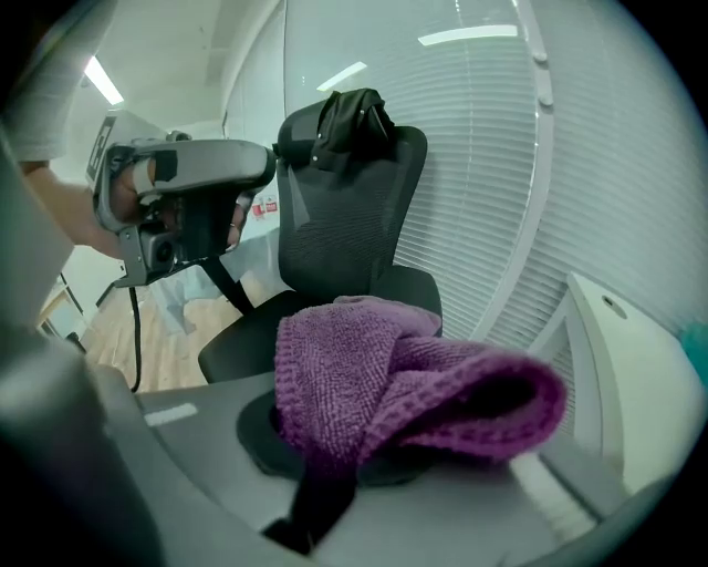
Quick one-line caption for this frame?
A fisheye view of a purple cloth in the foreground, with a black office chair behind it and a hand holding a gripper-like device on the left.
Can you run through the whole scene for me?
It's an indoor room with a wood-look floor, ceiling strip lights and glass panels with white blinds. A black office chair with a dark garment over its back stands behind a bunched purple cloth. On the left, a person's hand holds a dark gray device with a cable hanging from it.
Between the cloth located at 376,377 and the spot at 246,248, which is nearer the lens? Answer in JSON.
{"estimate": "cloth located at 376,377"}
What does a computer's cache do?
It keeps frequently used data close at hand so it can be accessed faster.
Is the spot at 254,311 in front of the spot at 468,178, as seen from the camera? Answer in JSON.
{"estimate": false}
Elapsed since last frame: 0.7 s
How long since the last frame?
0.7 s
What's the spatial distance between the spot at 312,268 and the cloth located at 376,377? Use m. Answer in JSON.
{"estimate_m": 0.553}
